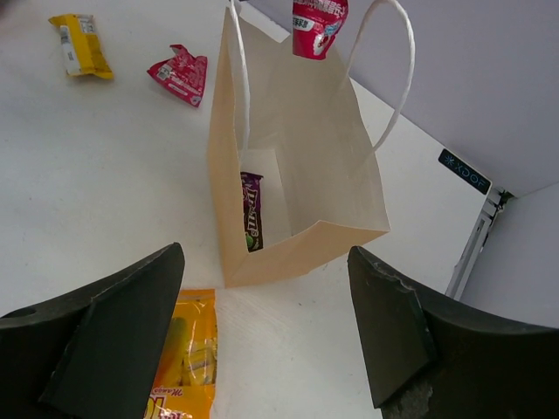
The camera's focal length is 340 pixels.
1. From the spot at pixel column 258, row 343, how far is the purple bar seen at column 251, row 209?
0.187m.
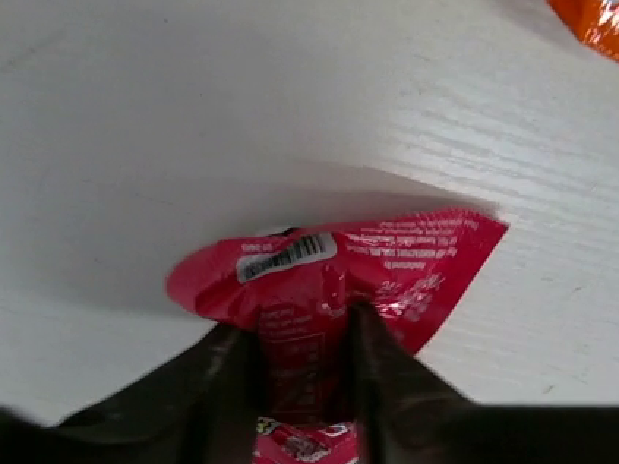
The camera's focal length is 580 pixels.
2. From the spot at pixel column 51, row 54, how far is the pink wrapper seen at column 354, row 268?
0.076m.
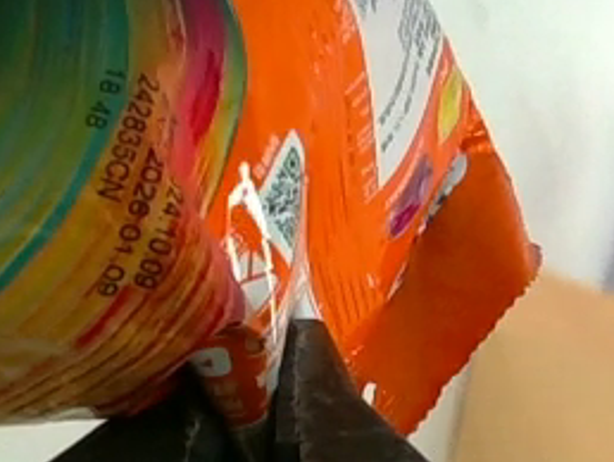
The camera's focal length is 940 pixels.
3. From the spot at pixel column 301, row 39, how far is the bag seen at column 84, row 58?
0.041m.
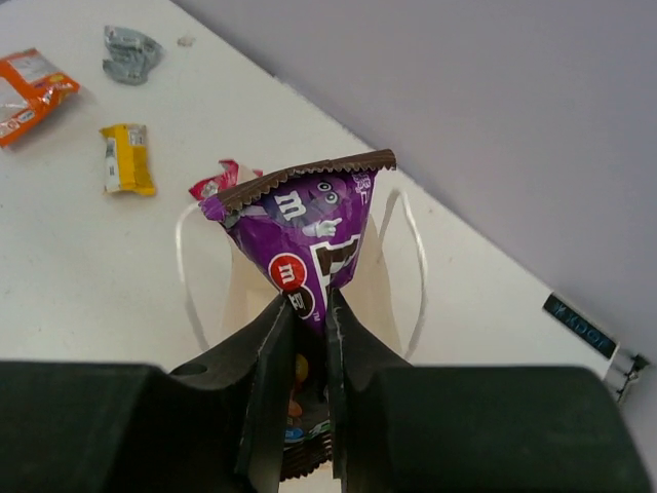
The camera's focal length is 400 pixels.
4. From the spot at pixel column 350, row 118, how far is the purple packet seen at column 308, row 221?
0.561m.
